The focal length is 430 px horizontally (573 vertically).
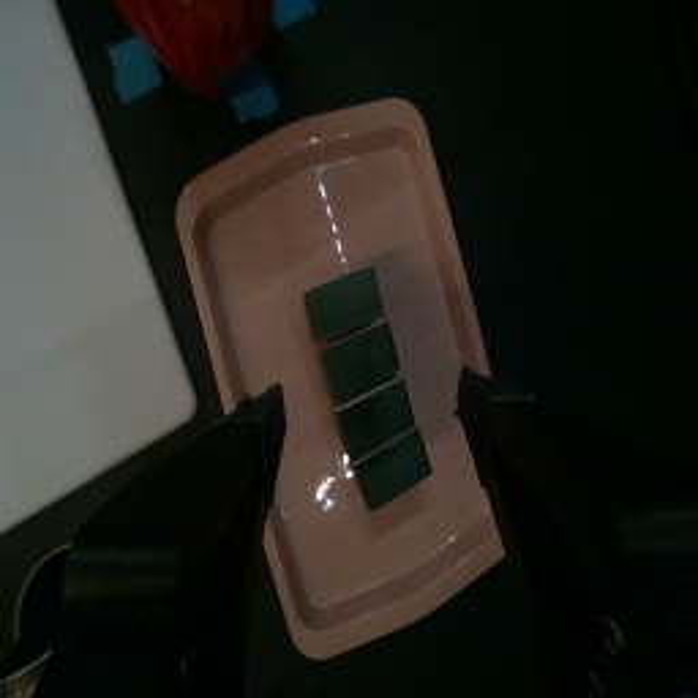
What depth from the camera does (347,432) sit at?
0.225 metres

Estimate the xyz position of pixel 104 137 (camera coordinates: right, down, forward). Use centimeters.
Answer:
(-14.1, -9.1, 24.2)

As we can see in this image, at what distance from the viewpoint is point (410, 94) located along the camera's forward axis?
0.269 meters

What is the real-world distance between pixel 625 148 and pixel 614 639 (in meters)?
0.296

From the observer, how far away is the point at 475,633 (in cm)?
26.9

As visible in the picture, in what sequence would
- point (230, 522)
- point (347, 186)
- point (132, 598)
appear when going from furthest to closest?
point (347, 186)
point (230, 522)
point (132, 598)

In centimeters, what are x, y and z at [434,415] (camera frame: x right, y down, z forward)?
(5.2, 3.1, 26.8)

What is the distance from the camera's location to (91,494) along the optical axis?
0.776ft

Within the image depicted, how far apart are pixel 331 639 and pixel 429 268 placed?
177mm

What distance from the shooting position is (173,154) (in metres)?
0.247

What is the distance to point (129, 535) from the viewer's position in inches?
2.85

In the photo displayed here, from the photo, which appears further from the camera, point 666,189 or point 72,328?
point 666,189

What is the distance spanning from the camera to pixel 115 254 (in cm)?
24.0

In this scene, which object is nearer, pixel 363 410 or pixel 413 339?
pixel 363 410

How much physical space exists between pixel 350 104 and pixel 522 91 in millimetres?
116

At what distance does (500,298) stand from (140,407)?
0.224 m

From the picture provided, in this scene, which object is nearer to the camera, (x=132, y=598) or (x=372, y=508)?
(x=132, y=598)

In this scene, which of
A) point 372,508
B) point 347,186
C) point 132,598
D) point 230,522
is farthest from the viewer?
point 347,186

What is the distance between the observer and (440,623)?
0.871 feet

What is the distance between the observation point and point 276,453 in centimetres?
13.6

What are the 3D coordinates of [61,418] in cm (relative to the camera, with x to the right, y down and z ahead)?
(-16.1, 2.9, 23.4)

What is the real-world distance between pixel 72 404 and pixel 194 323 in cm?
7.4

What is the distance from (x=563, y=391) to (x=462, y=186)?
12.1 cm
